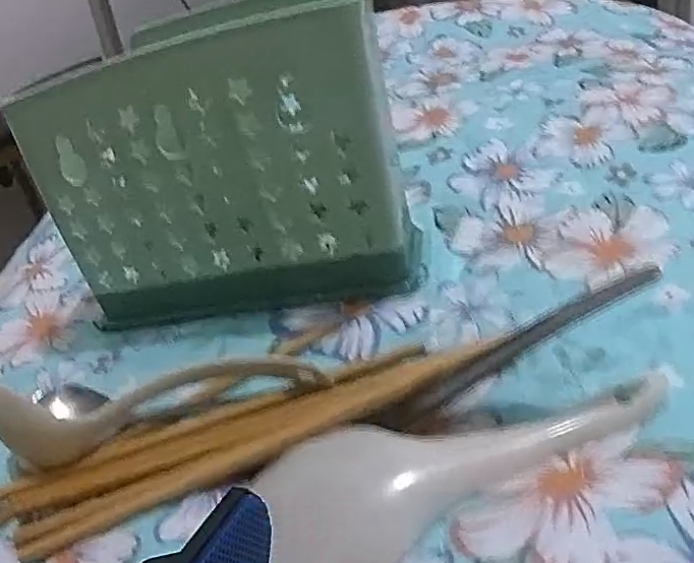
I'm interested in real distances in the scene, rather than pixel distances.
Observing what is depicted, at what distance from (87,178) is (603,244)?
0.257 meters

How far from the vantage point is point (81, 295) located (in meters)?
0.376

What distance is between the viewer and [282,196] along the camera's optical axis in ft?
0.927

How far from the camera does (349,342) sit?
0.279 metres

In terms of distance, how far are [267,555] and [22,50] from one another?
1.758 meters

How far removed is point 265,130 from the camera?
26.2 cm

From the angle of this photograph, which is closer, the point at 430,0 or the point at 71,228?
the point at 71,228

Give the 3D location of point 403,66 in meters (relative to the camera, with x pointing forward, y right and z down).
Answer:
(0.527, 0.042, -0.188)

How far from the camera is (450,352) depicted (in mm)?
241

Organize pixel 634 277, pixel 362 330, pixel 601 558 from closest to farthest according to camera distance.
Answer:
pixel 601 558, pixel 634 277, pixel 362 330

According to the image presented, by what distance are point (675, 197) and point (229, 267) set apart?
235 mm

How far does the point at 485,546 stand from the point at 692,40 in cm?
50.4

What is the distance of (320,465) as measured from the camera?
22.0 cm

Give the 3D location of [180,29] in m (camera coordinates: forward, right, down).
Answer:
(0.302, -0.093, -0.129)

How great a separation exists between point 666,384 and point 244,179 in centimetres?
19.9

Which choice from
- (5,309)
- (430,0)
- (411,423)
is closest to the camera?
(411,423)

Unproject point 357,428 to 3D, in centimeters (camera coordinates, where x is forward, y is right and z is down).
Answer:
(23.3, 0.3, 5.5)

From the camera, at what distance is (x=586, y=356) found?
23.6cm

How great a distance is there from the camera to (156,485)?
234 mm

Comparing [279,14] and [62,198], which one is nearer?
[279,14]

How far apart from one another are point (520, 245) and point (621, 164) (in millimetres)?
94

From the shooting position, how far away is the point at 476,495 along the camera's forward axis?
0.203 metres

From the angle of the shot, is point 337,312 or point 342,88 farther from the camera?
point 337,312
